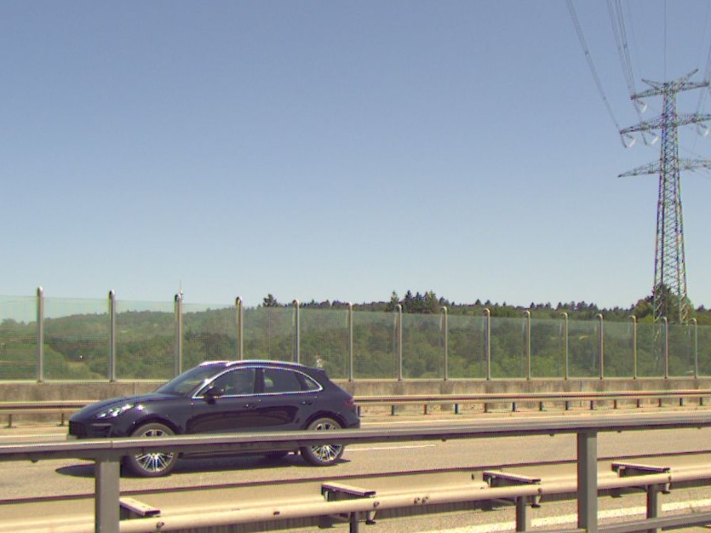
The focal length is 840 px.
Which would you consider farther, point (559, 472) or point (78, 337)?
point (78, 337)

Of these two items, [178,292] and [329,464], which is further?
[178,292]

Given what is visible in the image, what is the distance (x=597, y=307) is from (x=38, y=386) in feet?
73.5

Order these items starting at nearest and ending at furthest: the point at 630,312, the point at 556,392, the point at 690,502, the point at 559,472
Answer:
the point at 559,472 → the point at 690,502 → the point at 556,392 → the point at 630,312

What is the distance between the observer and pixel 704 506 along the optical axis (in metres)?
8.15

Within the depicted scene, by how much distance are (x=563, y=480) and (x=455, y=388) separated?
905 inches

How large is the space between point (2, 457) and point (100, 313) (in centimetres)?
1065

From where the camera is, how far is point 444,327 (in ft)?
98.7

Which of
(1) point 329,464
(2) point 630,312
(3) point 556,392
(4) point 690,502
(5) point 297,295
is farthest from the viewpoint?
(2) point 630,312

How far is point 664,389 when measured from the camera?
3449cm

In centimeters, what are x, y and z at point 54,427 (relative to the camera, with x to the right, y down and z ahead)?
(-755, 390, 2052)

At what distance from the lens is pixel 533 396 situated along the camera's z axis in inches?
1262

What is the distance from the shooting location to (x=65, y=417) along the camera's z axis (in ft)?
71.1

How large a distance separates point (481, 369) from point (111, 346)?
45.1ft

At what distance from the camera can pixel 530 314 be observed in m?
32.5

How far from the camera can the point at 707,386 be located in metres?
36.0

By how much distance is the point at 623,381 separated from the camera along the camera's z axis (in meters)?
34.9

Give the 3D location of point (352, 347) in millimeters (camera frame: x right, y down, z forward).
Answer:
(-130, 2614, 27894)

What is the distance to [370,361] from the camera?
14177 mm

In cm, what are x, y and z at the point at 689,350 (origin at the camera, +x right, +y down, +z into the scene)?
(1467, 361, 3743)

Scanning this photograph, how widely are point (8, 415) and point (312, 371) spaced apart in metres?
11.0

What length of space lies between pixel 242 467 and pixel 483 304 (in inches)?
812

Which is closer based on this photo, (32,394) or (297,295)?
(32,394)
